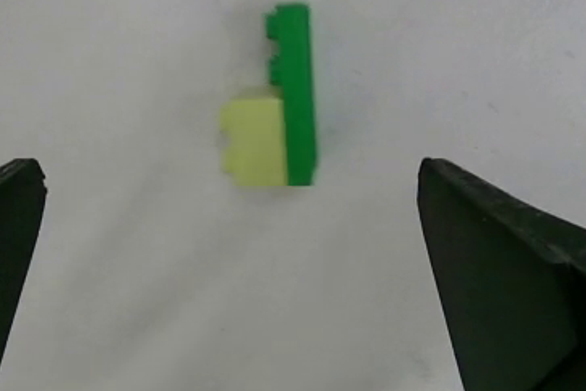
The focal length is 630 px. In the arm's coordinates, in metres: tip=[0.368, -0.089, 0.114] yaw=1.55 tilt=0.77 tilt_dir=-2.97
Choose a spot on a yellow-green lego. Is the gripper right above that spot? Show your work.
Yellow-green lego: pixel (251, 118)
Where the gripper would land: (269, 122)
Error right in the image ≈ -0.007 m
Error up in the image ≈ 0.001 m
Image right, in the arm's axes = (cos(yaw), sin(yaw)) = (cos(1.55), sin(1.55)) = (0.021, 1.000)
Image up, in the arm's axes = (-sin(yaw), cos(yaw)) = (-1.000, 0.021)
Move = error right * image right + error up * image up = -0.007 * (0.021, 1.000) + 0.001 * (-1.000, 0.021) = (-0.001, -0.007) m
Goal = tip + move = (0.368, -0.089) + (-0.001, -0.007) = (0.367, -0.096) m
Length of the move = sqrt((-0.001)^2 + (-0.007)^2) = 0.007 m
Lined up (within 0.02 m)? 0.007 < 0.02, so yes
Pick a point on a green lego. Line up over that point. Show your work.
Green lego: pixel (289, 70)
Where the gripper would land: (269, 122)
Error right in the image ≈ 0.006 m
Error up in the image ≈ 0.018 m
Image right, in the arm's axes = (cos(yaw), sin(yaw)) = (cos(1.55), sin(1.55)) = (0.021, 1.000)
Image up, in the arm's axes = (-sin(yaw), cos(yaw)) = (-1.000, 0.021)
Move = error right * image right + error up * image up = 0.006 * (0.021, 1.000) + 0.018 * (-1.000, 0.021) = (-0.018, 0.006) m
Goal = tip + move = (0.368, -0.089) + (-0.018, 0.006) = (0.350, -0.083) m
Length of the move = sqrt((-0.018)^2 + 0.006^2) = 0.019 m
Lined up already (within 0.02 m)? 0.019 < 0.02, so yes
